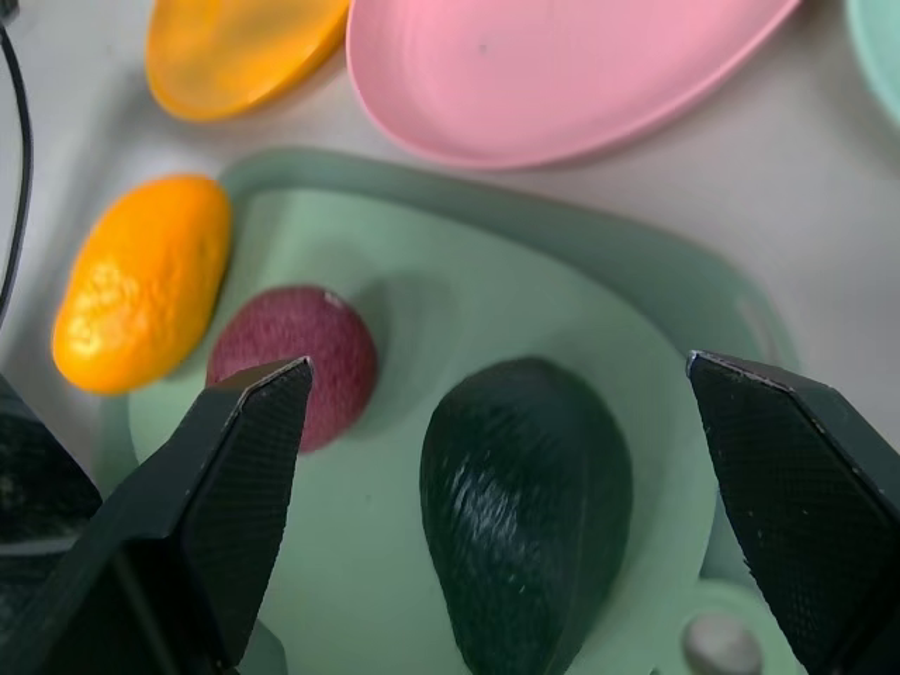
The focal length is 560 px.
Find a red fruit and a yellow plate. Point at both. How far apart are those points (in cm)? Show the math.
Red fruit: pixel (296, 322), depth ≈ 19.1 cm
Yellow plate: pixel (220, 55), depth ≈ 32.9 cm
Gap in the image plane ≈ 18.3 cm
Depth gap = 32.9 − 19.1 = 13.8 cm
Straight-line distance = √(gap in the image plane² + depth gap²) = √(18.3² + 13.8²) = 22.9 cm
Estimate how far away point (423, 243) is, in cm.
23.1
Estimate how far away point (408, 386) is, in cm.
21.7
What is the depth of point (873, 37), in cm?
15.3
